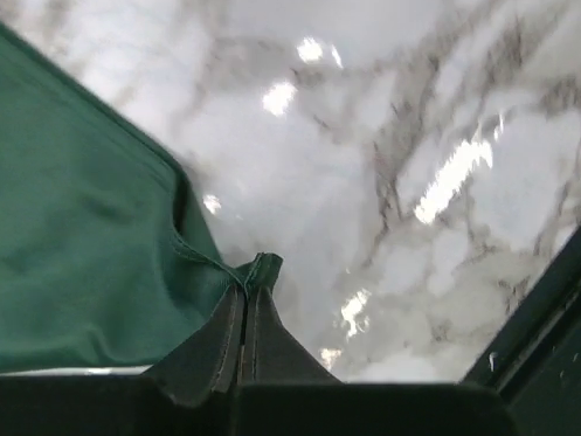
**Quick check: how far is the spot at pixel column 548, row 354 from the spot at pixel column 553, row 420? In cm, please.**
about 2.8 centimeters

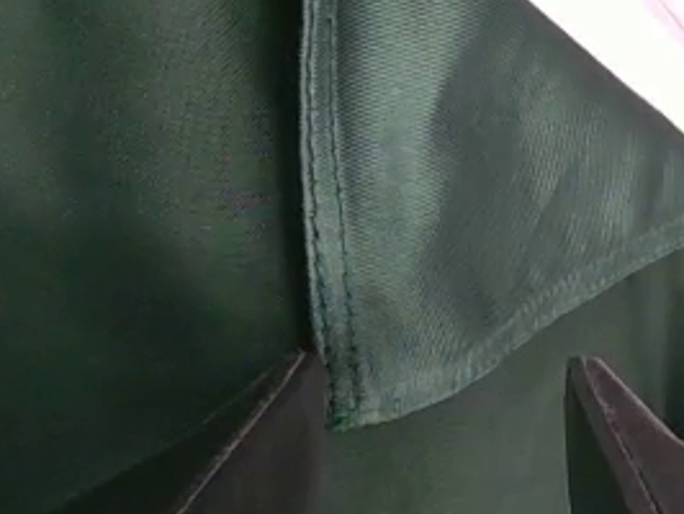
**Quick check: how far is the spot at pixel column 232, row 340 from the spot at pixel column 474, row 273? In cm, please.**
about 5.4 centimeters

